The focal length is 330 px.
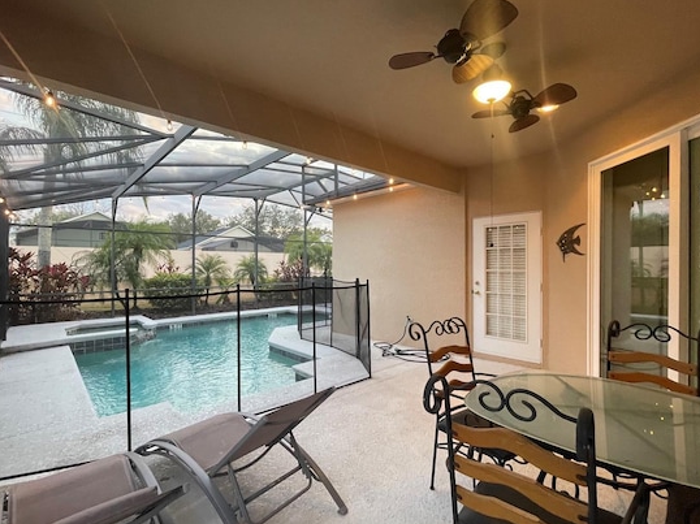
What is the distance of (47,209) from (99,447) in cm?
811

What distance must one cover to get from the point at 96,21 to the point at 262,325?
7.60 meters

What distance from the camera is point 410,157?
171 inches

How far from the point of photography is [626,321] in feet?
11.2

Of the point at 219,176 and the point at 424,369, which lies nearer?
the point at 424,369

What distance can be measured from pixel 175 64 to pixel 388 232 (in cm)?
438

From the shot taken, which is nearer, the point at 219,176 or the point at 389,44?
the point at 389,44

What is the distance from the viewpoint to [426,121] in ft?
11.2

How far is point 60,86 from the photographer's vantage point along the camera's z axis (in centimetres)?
196

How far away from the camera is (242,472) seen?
2.21 metres

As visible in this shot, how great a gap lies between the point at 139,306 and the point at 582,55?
33.1 ft

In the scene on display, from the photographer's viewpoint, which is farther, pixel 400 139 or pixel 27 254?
pixel 27 254

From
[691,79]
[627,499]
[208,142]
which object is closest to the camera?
[627,499]

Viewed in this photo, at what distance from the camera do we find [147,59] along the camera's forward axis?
7.27 feet

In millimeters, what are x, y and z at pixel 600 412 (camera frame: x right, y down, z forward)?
(1281, 781, 1790)

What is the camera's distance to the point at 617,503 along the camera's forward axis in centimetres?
195

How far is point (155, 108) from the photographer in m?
2.26

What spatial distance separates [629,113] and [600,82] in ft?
2.17

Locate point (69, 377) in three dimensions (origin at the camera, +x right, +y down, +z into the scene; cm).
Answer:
(-363, 150, 409)

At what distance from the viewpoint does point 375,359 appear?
497 cm

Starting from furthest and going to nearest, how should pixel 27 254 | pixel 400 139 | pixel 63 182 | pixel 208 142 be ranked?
1. pixel 27 254
2. pixel 63 182
3. pixel 208 142
4. pixel 400 139

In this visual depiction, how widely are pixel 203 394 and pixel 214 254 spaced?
20.8 feet

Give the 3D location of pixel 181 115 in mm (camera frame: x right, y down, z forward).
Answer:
(-1235, -1066, 2385)
